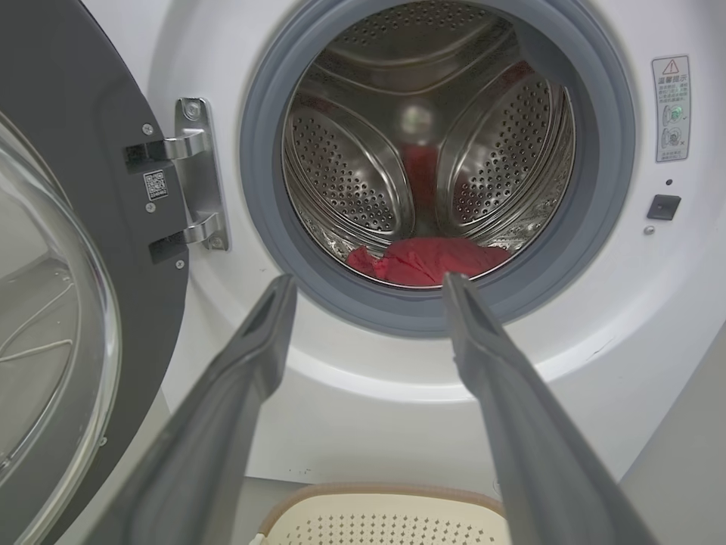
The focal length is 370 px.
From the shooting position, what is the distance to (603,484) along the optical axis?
0.051 metres

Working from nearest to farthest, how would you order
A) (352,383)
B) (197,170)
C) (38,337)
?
(38,337), (197,170), (352,383)

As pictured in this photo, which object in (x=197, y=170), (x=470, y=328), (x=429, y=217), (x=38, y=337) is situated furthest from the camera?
(x=429, y=217)

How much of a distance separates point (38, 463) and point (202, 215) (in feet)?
0.730

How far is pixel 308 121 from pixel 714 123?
0.588m

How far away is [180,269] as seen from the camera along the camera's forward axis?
33.3 centimetres

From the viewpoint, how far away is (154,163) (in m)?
0.292

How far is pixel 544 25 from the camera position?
25.6 centimetres

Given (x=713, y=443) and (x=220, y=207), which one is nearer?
(x=220, y=207)

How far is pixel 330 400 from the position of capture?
0.460 m

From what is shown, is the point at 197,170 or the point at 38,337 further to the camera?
the point at 197,170

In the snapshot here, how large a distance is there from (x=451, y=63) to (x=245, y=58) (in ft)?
1.451

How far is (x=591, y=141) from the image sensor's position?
12.22 inches

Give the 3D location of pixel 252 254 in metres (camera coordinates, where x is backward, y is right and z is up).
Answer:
(-0.391, -0.114, 0.018)

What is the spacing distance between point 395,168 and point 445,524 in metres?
0.572

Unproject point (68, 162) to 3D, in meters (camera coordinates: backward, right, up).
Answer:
(-0.233, -0.185, 0.069)

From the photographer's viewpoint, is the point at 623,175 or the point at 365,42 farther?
the point at 365,42

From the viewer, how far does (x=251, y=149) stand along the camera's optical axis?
0.333 meters

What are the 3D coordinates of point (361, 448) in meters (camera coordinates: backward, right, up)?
(-0.503, -0.003, -0.236)

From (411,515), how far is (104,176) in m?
0.473

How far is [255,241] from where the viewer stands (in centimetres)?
38.3

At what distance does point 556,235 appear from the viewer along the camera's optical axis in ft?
1.208

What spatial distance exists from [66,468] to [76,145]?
194mm
